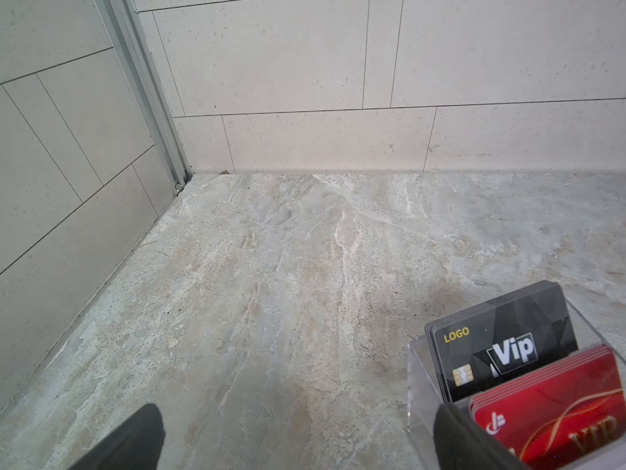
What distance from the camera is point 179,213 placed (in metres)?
0.380

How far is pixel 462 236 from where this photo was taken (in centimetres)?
31.6

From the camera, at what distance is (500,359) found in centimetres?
15.9

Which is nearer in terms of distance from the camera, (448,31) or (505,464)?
(505,464)

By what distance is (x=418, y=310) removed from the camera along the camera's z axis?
24.9 cm

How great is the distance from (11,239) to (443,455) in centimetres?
38.1

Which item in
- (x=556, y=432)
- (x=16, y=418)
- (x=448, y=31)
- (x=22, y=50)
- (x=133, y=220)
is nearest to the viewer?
(x=556, y=432)

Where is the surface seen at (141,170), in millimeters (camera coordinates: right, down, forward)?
(-263, -91, 424)

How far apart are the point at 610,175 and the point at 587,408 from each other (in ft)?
1.207

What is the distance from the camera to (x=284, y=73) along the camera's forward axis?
40.1cm

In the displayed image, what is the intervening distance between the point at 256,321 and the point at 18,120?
0.299m

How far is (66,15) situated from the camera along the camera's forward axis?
0.317 metres

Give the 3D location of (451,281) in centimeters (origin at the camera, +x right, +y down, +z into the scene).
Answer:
(12.9, 4.2, 27.1)

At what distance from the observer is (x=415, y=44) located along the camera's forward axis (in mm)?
369

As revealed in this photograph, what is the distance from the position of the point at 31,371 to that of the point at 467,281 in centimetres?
44.3

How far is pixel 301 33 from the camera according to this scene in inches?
14.68

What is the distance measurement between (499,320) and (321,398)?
0.123 metres

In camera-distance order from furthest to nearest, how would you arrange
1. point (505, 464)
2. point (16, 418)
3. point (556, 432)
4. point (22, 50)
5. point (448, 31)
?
point (448, 31) → point (22, 50) → point (16, 418) → point (556, 432) → point (505, 464)

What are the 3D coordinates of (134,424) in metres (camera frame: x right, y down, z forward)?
(-0.051, 0.051, 0.075)

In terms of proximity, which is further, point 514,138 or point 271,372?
point 514,138

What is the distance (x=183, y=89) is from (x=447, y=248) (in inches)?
16.38

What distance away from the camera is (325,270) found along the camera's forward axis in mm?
290

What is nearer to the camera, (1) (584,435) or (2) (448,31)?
(1) (584,435)
